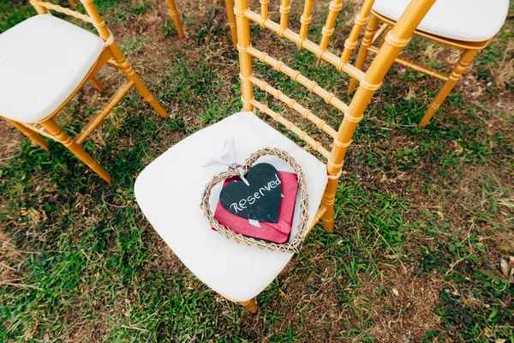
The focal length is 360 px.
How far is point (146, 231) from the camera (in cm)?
120.5
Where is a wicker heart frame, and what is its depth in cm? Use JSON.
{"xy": [249, 239], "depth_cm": 71.7}
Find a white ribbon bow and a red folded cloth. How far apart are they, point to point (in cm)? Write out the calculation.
White ribbon bow: pixel (228, 159), depth ≈ 80.4 cm
Red folded cloth: pixel (265, 226), depth ≈ 73.1 cm
Gap across the image ≈ 16.2 cm
Depth gap = 80.4 − 73.1 = 7.3 cm
Distance = √(gap across the image² + depth gap²) = √(16.2² + 7.3²) = 17.8 cm
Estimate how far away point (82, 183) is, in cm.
129.9
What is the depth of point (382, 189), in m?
1.228
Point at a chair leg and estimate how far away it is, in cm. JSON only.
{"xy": [364, 48], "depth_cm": 119.7}
